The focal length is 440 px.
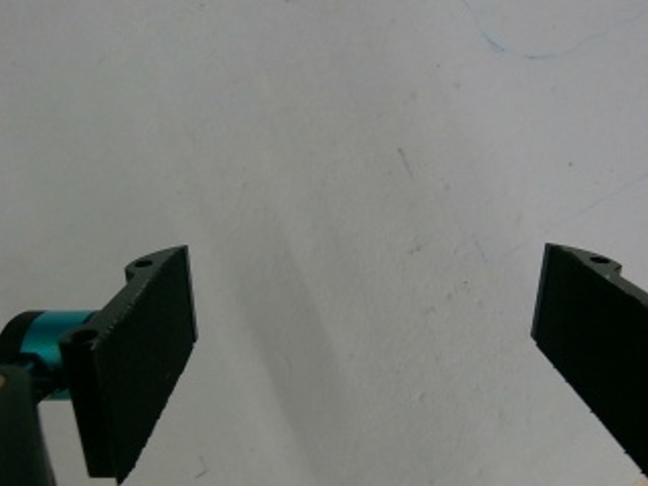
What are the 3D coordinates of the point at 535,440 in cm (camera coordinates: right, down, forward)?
(9.4, 8.7, 19.5)

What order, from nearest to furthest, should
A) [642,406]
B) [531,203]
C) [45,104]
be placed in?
1. [642,406]
2. [45,104]
3. [531,203]

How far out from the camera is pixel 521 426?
0.195 m

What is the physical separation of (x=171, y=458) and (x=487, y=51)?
0.227m

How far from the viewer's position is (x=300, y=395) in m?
0.182

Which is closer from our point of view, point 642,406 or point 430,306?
point 642,406

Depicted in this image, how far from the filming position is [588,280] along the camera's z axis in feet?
0.284

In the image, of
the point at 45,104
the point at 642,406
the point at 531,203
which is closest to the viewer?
the point at 642,406

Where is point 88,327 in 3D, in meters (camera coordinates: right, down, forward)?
(-0.035, 0.012, 0.065)

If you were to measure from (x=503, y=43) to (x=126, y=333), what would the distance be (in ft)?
0.700

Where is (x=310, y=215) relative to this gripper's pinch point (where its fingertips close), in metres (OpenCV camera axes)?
(-0.013, -0.018, 0.077)

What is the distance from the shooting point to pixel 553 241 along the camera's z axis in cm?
20.4

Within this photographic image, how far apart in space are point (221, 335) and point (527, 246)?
0.465 ft

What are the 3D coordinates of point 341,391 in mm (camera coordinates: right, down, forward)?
(7, 62, 185)

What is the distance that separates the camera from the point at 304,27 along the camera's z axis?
0.197 meters

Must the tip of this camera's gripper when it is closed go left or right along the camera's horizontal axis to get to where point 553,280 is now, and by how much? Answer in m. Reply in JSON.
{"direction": "right", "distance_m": 0.043}

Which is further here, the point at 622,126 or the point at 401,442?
the point at 622,126

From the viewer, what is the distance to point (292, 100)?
19.3 centimetres

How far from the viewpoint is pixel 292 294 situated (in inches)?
7.31

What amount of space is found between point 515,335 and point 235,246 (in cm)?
13.0

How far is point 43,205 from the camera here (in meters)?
0.175

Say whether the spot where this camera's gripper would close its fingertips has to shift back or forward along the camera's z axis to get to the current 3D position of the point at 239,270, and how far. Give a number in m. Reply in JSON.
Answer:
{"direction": "forward", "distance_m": 0.071}

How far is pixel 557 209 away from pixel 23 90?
0.240 m

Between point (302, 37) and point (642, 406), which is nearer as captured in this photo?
point (642, 406)

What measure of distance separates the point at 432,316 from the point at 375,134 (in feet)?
0.277

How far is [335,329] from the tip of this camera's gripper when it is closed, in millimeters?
80

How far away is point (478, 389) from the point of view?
0.193 meters
